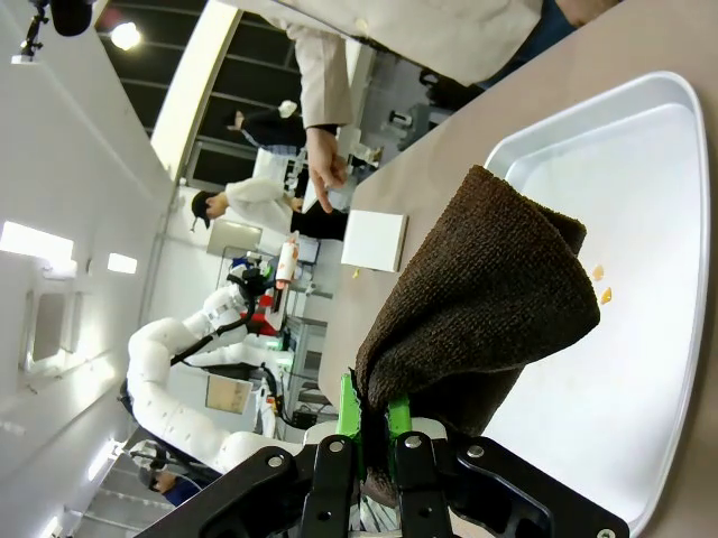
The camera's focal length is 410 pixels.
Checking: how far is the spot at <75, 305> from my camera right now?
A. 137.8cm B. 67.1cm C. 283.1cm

C. 283.1cm

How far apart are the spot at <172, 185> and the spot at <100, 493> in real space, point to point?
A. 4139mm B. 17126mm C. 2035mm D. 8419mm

A. 4139mm

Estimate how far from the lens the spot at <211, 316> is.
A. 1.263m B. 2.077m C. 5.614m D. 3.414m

A. 1.263m

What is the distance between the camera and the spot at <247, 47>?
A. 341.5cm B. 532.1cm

B. 532.1cm

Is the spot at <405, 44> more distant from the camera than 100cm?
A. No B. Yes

A. No

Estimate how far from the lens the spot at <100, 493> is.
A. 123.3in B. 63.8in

A. 123.3in

